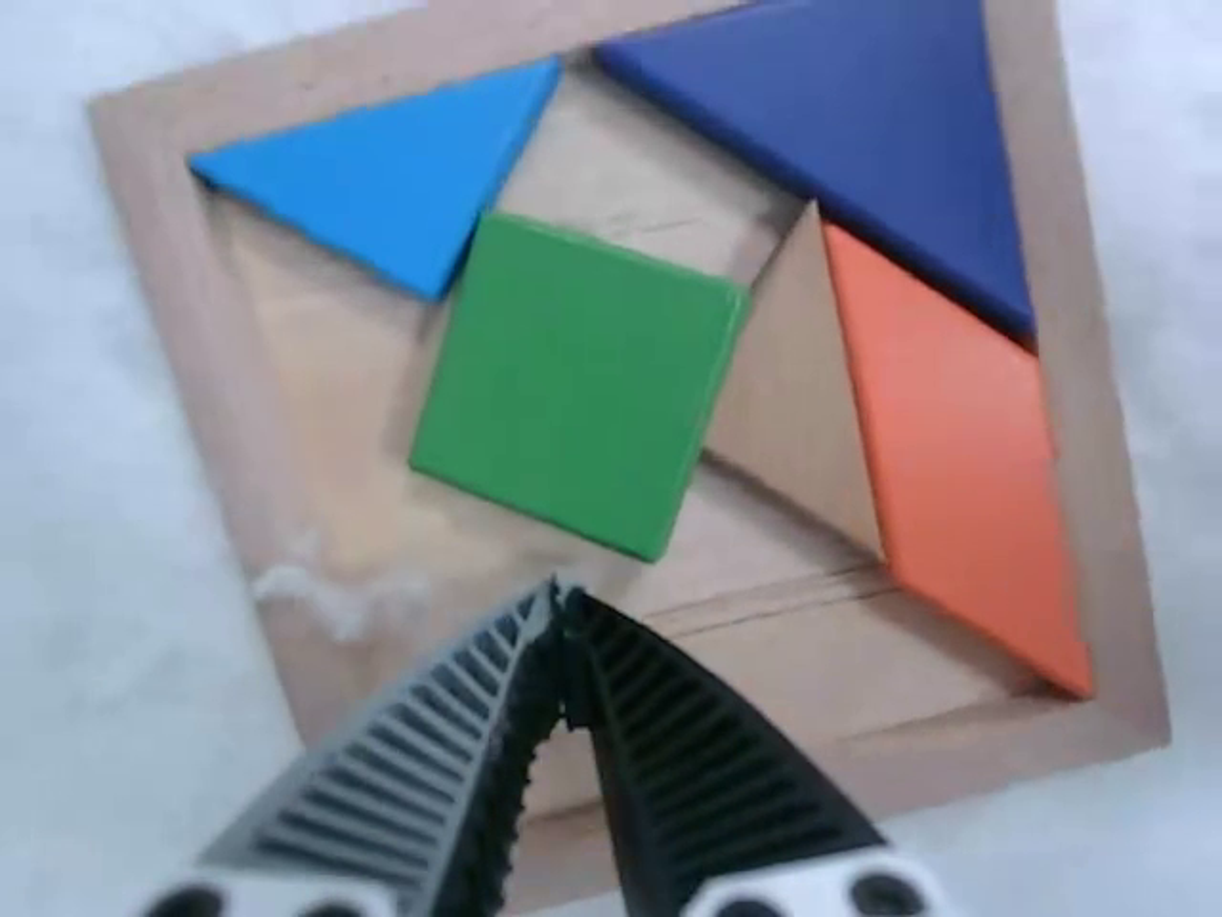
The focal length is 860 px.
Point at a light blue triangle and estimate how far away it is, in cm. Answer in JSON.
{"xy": [392, 172], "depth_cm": 10.8}
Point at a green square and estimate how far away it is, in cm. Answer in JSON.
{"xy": [575, 384], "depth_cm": 11.3}
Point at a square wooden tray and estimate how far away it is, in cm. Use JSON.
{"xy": [201, 384], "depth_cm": 11.5}
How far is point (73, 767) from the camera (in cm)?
12.7
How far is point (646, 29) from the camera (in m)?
0.109
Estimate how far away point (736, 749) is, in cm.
9.2
